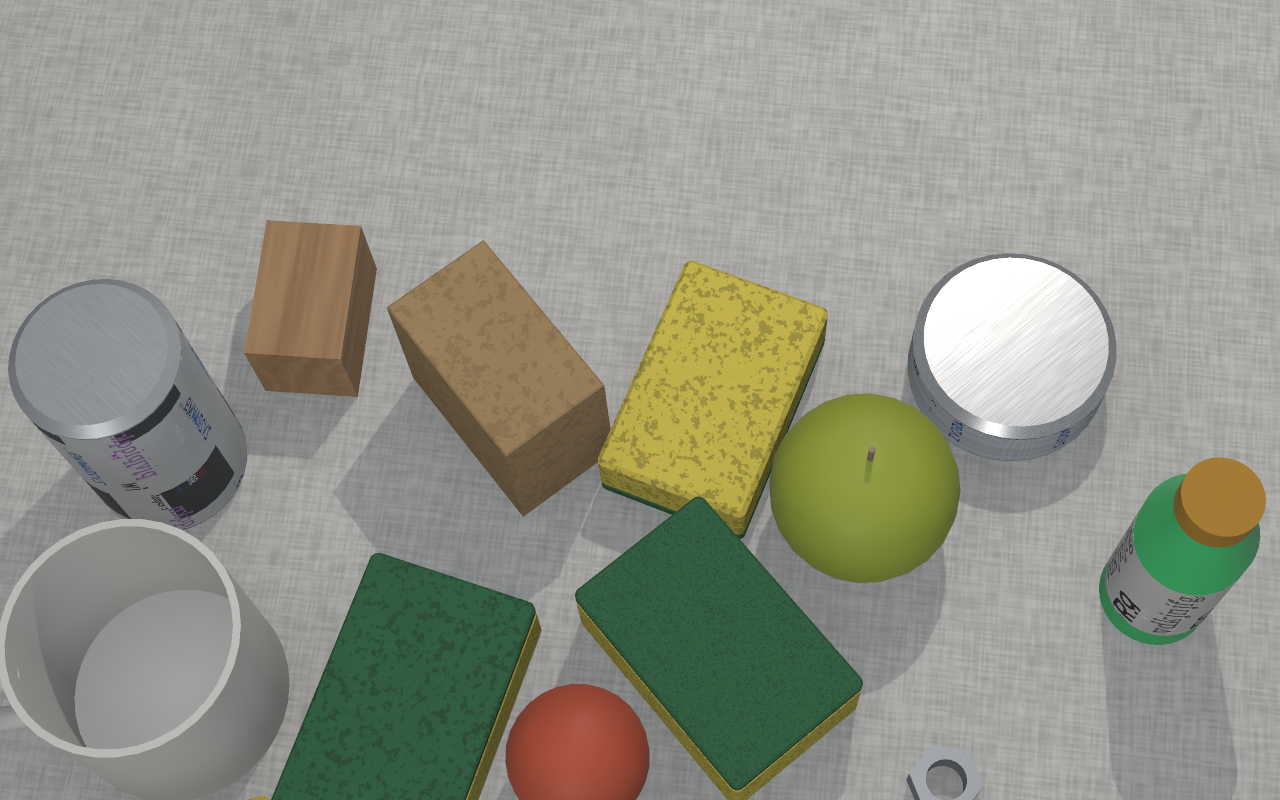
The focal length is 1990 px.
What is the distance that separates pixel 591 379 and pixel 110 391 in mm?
184

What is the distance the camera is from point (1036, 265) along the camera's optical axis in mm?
845

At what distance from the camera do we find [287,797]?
2.541 feet

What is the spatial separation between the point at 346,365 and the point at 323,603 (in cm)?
10.1

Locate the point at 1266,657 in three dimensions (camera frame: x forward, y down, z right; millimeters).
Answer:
(815, 106, 257)

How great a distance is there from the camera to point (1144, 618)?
2.598 ft

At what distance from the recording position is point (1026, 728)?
31.81 inches

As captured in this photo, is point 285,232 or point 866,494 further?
point 285,232

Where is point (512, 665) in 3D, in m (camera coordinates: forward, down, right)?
(0.791, 0.106, -0.051)

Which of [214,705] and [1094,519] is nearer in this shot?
[214,705]

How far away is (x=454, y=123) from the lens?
3.022 feet

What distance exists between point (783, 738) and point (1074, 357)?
0.204 metres

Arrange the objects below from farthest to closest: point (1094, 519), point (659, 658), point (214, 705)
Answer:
point (1094, 519), point (659, 658), point (214, 705)

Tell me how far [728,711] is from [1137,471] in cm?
21.2

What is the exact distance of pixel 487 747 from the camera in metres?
0.788

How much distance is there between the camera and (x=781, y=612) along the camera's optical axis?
78.8cm

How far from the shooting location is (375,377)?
0.876m
